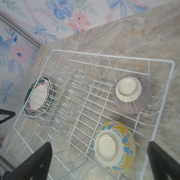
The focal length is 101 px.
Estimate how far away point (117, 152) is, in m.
0.229
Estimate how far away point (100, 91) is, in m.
0.397
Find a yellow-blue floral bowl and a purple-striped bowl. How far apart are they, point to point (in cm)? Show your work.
Yellow-blue floral bowl: pixel (114, 146), depth ~ 23.2 cm
Purple-striped bowl: pixel (132, 94), depth ~ 25.4 cm
Offset across the image ~ 11.9 cm
Depth offset = 25.4 - 23.2 = 2.2 cm
Total distance = sqrt(offset across the image**2 + depth offset**2) = sqrt(11.9**2 + 2.2**2) = 12.1 cm
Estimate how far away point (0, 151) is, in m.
0.571
